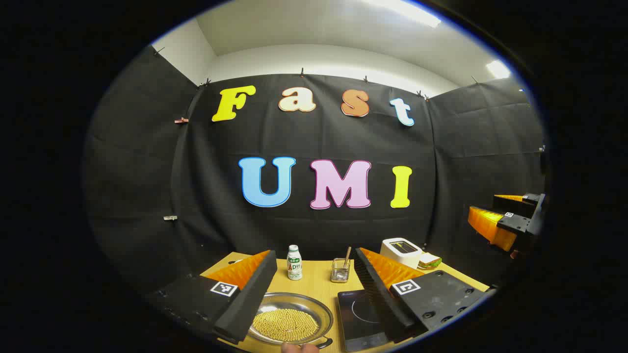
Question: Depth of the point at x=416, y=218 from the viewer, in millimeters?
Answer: 904 mm.

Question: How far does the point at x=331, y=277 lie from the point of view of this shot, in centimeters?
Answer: 54.7 cm.

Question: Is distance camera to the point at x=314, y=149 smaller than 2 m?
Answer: Yes.

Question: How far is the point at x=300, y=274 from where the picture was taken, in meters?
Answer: 0.569 m.

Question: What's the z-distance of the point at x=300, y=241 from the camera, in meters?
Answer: 0.870 m.

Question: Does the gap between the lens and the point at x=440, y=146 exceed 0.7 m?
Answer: Yes.

